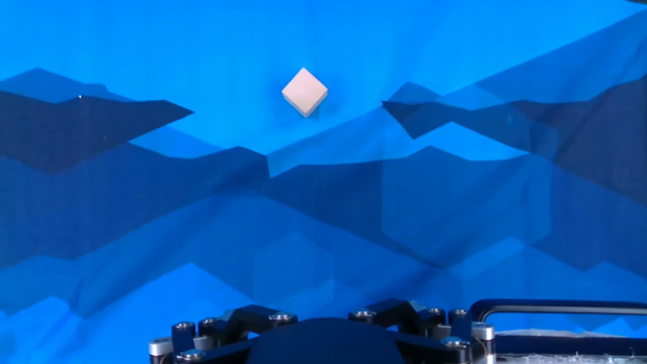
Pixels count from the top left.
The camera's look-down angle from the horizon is 89 deg.
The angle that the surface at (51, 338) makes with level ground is 0 deg.
